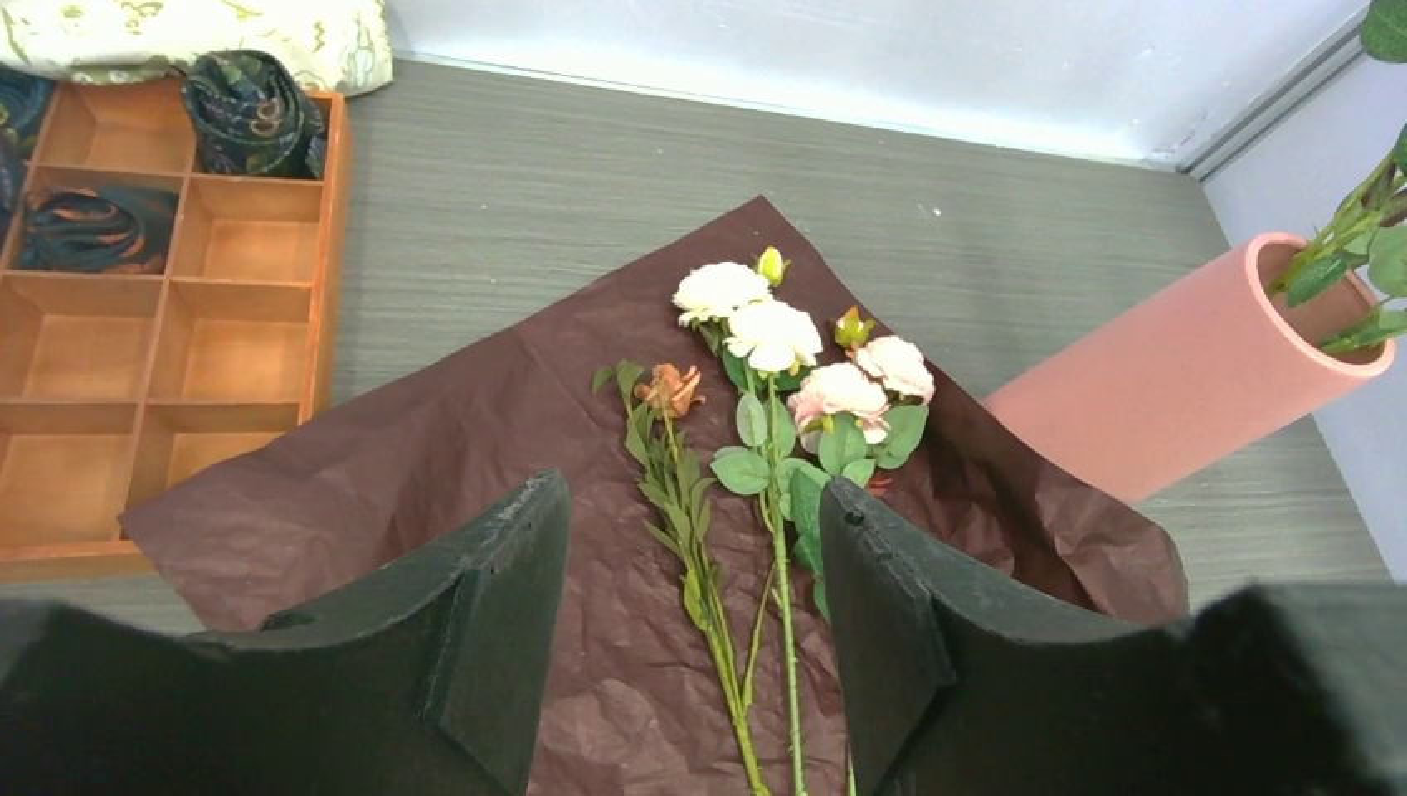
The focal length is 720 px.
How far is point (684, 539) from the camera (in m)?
0.47
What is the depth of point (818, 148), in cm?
71.1
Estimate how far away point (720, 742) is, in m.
0.45
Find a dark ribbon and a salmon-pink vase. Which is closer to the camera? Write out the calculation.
Dark ribbon: at (261, 128), depth ≈ 46.7 cm
Salmon-pink vase: at (1193, 373), depth ≈ 37.9 cm
Depths: 37.9 < 46.7
Answer: salmon-pink vase
